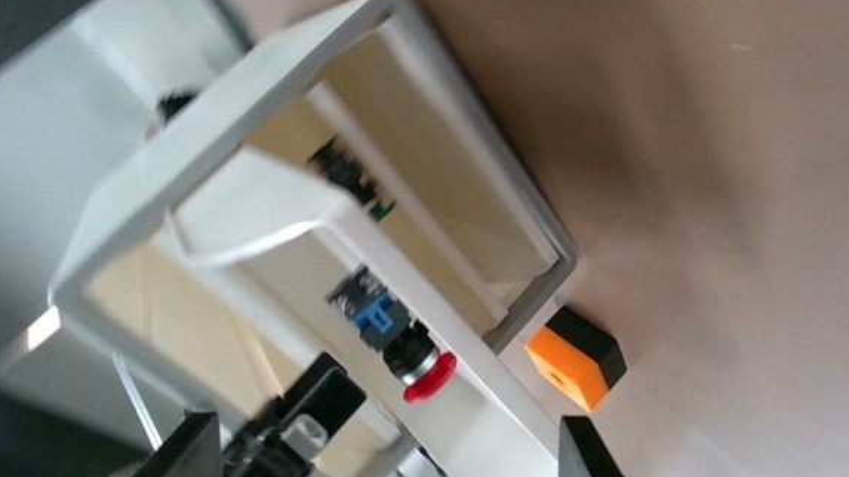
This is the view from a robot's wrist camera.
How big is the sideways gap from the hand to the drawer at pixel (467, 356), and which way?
1.2 inches to the right
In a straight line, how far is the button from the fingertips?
6.2 inches
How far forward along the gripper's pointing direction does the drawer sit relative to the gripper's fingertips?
3.8 inches
